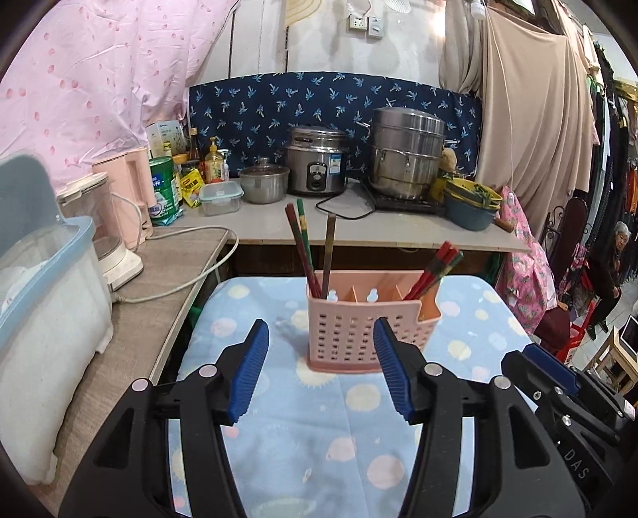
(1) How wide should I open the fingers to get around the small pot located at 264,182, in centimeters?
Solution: 17.2 cm
